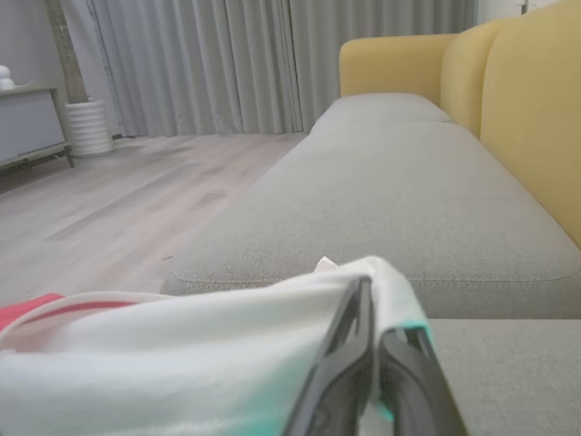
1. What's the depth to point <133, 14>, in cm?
Roughly 370.0 cm.
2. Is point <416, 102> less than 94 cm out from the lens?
No.
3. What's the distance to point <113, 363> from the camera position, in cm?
Roughly 12.0 cm.
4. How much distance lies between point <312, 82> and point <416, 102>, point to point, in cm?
Roughly 171.2 cm.
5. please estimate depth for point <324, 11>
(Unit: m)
Roughly 3.343 m.
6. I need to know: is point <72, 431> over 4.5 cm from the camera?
Yes.
